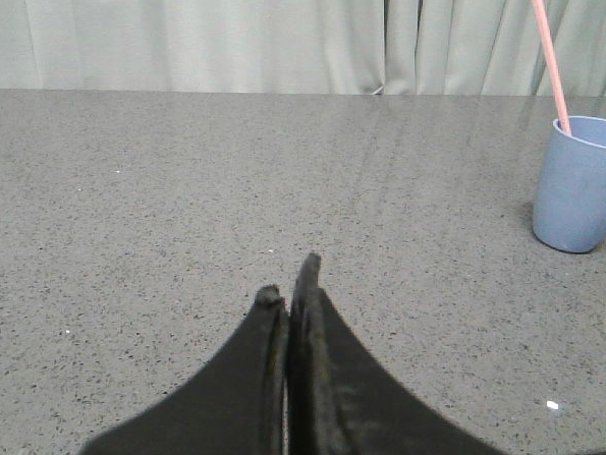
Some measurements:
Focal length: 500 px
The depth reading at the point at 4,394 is 28.9 cm.
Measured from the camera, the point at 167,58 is 74.4 cm away.
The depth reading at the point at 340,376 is 8.0 cm.
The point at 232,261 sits 41.0 cm from the camera.
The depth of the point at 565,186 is 42.2 cm.
